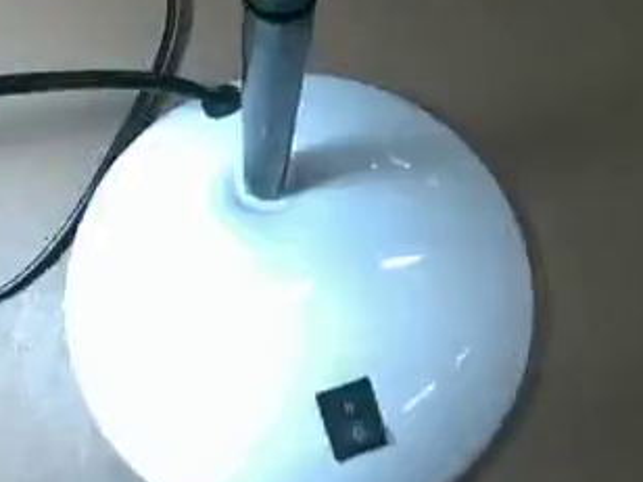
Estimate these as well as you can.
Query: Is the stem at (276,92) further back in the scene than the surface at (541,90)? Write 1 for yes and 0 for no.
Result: 0
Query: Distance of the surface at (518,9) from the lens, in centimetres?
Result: Approximately 27.3 centimetres.
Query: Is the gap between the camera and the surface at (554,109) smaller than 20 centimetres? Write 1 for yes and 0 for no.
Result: 0
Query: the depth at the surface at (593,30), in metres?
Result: I'd say 0.273 metres.
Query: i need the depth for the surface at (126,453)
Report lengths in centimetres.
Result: It's 23.1 centimetres away.
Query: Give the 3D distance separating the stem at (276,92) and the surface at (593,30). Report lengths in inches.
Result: Just about 6.3 inches.
